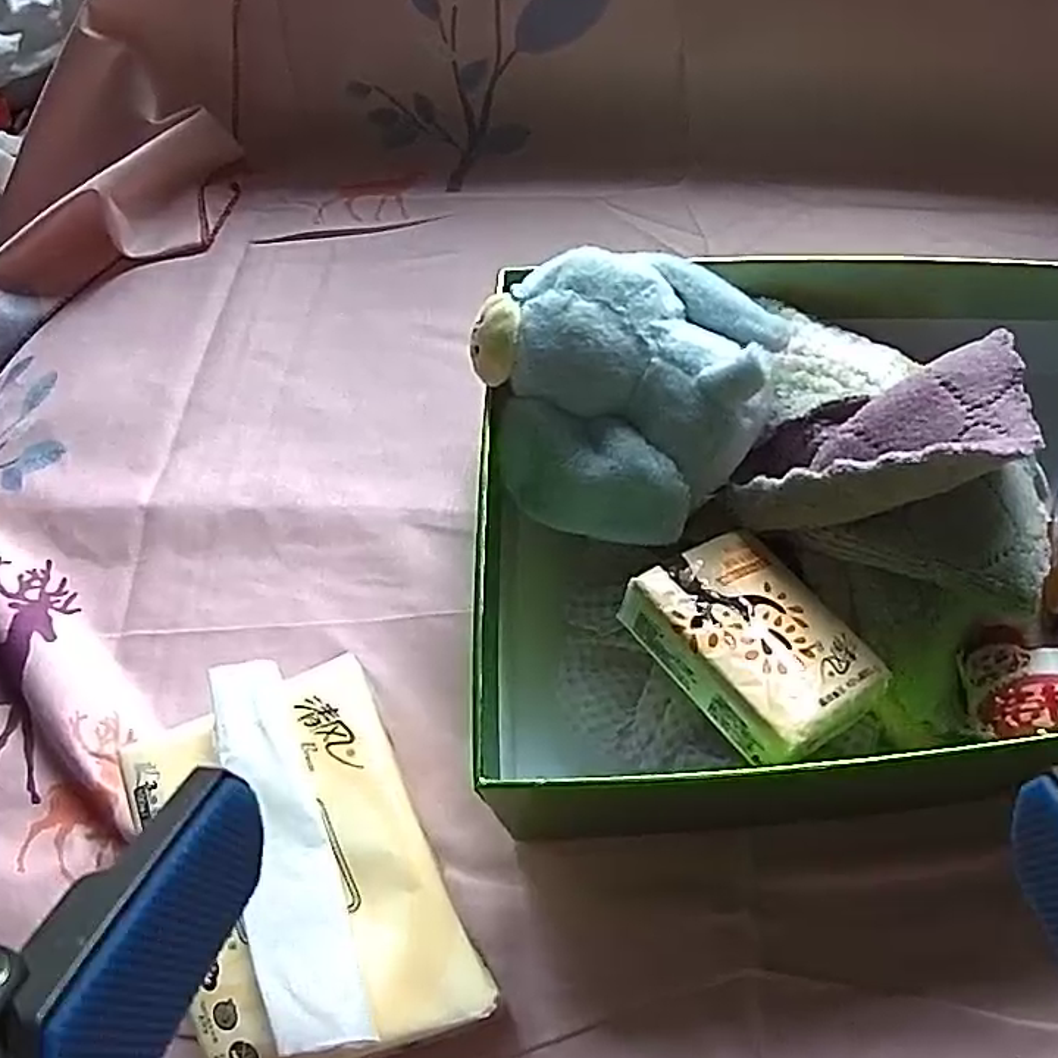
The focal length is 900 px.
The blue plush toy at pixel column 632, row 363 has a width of 9.9 cm.
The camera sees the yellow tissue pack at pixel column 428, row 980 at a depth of 21.8 cm.
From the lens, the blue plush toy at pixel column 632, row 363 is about 28.3 cm away.
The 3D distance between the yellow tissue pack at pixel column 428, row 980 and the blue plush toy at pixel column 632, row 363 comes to 19.5 cm.
